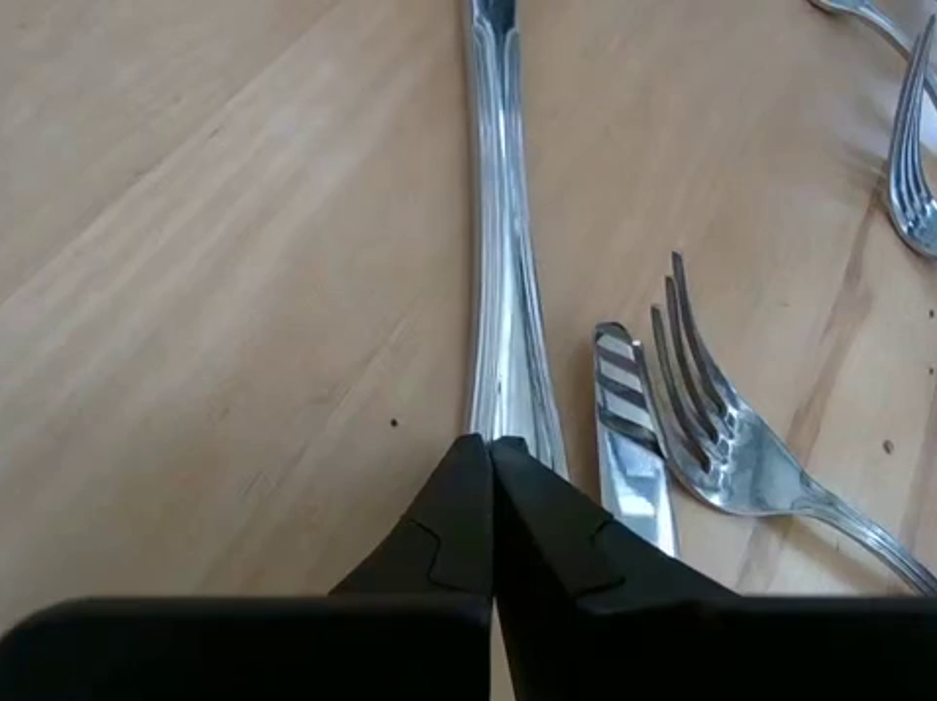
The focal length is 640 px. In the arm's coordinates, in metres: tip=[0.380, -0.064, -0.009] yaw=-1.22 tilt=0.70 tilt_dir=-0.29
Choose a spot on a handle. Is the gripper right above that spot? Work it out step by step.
Handle: at (511, 385)
Spot straight below the gripper: (486, 470)
Offset right in the image ≈ 0.003 m
Offset up in the image ≈ 0.014 m
Image right, in the arm's axes = (cos(yaw), sin(yaw)) = (cos(-1.22), sin(-1.22)) = (0.344, -0.939)
Image up, in the arm's axes = (-sin(yaw), cos(yaw)) = (0.939, 0.344)
Move = offset right · image right + offset up · image up = 0.003 · (0.344, -0.939) + 0.014 · (0.939, 0.344) = (0.014, 0.002) m
Goal = tip + move = (0.380, -0.064) + (0.014, 0.002) = (0.394, -0.062) m
Length of the move = √(0.014² + 0.002²) = 0.014 m
Lined up (within 0.02 m)? 0.014 < 0.02, so yes
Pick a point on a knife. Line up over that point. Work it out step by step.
Knife: at (629, 452)
Spot straight below the gripper: (486, 470)
Offset right in the image ≈ 0.027 m
Offset up in the image ≈ 0.003 m
Image right, in the arm's axes = (cos(yaw), sin(yaw)) = (cos(-1.22), sin(-1.22)) = (0.344, -0.939)
Image up, in the arm's axes = (-sin(yaw), cos(yaw)) = (0.939, 0.344)
Move = offset right · image right + offset up · image up = 0.027 · (0.344, -0.939) + 0.003 · (0.939, 0.344) = (0.012, -0.024) m
Goal = tip + move = (0.380, -0.064) + (0.012, -0.024) = (0.392, -0.088) m
Length of the move = √(0.012² + (-0.024)²) = 0.027 m
Lined up already (within 0.02 m)? 0.027 ≥ 0.02, so no
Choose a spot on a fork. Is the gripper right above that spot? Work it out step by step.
Fork: at (733, 464)
Spot straight below the gripper: (486, 470)
Offset right in the image ≈ 0.051 m
Offset up in the image ≈ 0.000 m
Image right, in the arm's axes = (cos(yaw), sin(yaw)) = (cos(-1.22), sin(-1.22)) = (0.344, -0.939)
Image up, in the arm's axes = (-sin(yaw), cos(yaw)) = (0.939, 0.344)
Move = offset right · image right + offset up · image up = 0.051 · (0.344, -0.939) + 0.000 · (0.939, 0.344) = (0.018, -0.048) m
Goal = tip + move = (0.380, -0.064) + (0.018, -0.048) = (0.398, -0.112) m
Length of the move = √(0.018² + (-0.048)²) = 0.051 m
Lined up (within 0.02 m)? 0.051 ≥ 0.02, so no
